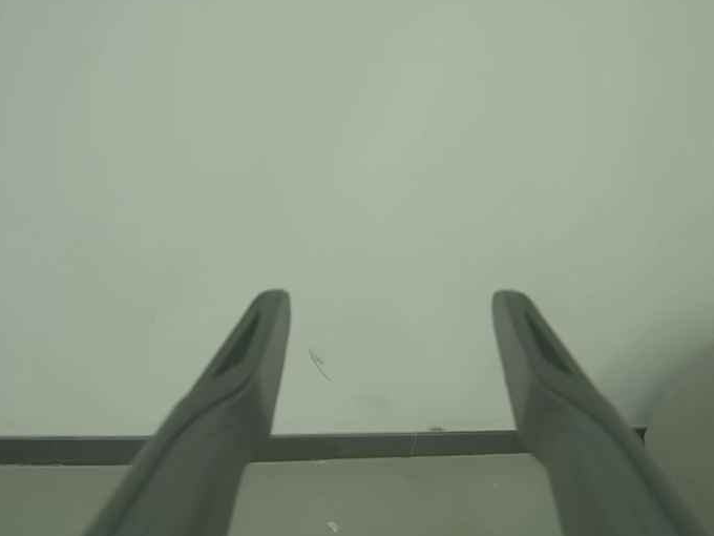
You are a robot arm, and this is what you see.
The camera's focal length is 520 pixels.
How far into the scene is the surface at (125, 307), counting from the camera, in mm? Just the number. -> 601
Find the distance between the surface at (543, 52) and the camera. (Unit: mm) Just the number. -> 503
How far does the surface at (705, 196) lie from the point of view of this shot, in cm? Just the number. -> 60.6
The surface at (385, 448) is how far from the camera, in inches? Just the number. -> 29.7
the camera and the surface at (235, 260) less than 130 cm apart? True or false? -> true
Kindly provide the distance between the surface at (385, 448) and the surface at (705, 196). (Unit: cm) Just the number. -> 55.0
